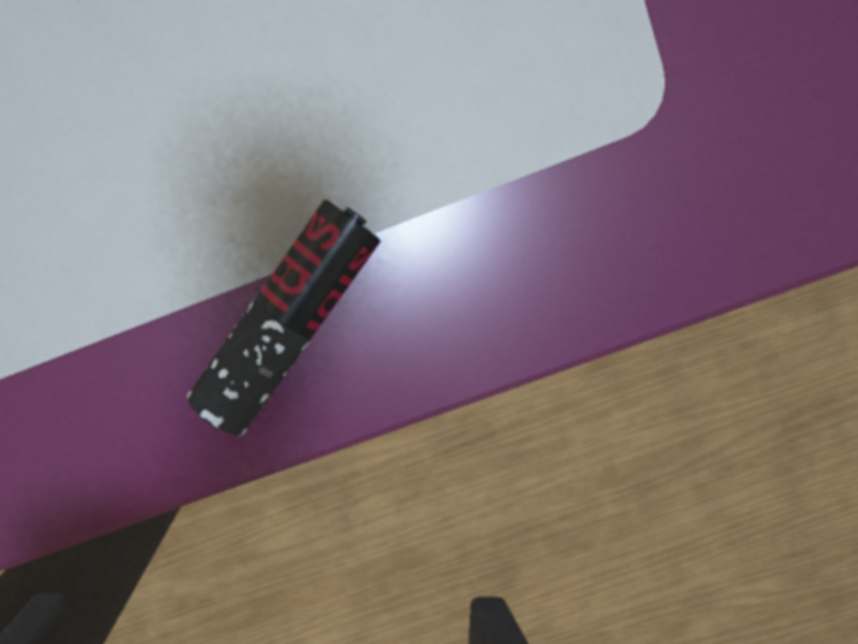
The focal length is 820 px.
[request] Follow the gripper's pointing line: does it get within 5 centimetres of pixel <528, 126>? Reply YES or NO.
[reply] NO
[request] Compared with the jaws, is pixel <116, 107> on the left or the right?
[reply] left
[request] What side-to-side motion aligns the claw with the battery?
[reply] 0.1 centimetres right
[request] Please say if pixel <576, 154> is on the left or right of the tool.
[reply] right
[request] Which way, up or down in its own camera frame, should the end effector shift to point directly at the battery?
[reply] up
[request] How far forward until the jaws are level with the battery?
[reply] 3.2 centimetres
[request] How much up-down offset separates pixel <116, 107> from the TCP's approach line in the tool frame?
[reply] 9.2 centimetres up
